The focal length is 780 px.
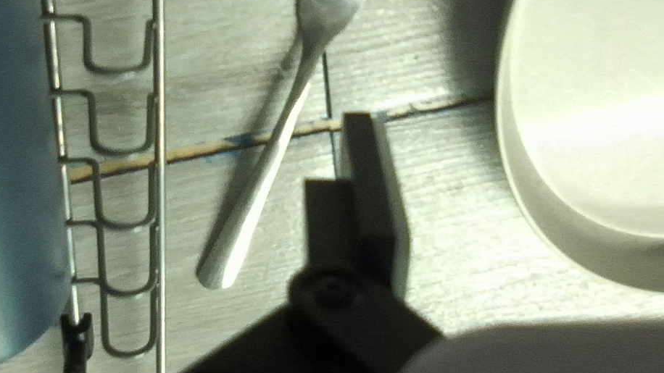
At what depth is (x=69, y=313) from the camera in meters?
0.318

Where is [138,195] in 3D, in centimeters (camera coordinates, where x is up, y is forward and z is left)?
(-0.4, 29.7, 7.5)

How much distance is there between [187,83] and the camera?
0.276m

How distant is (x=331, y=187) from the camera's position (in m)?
0.134

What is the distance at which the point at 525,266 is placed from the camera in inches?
14.58

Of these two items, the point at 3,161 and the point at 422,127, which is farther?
the point at 422,127

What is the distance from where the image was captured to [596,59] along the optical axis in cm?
30.9

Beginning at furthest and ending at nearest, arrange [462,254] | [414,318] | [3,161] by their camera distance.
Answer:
[462,254], [3,161], [414,318]

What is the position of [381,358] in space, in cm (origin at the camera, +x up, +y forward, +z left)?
(-2.1, 9.6, -0.6)

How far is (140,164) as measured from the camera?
0.952ft

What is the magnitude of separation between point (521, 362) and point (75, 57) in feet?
0.715

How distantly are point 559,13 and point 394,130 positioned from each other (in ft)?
0.247

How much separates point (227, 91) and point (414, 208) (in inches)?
3.93

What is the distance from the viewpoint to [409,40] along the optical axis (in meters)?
0.288

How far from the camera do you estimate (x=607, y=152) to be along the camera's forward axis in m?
0.338

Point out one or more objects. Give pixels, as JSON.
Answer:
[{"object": "wire rack", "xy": [157, 48]}]

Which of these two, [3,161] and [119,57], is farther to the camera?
[119,57]

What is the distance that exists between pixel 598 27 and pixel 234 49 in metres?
0.139
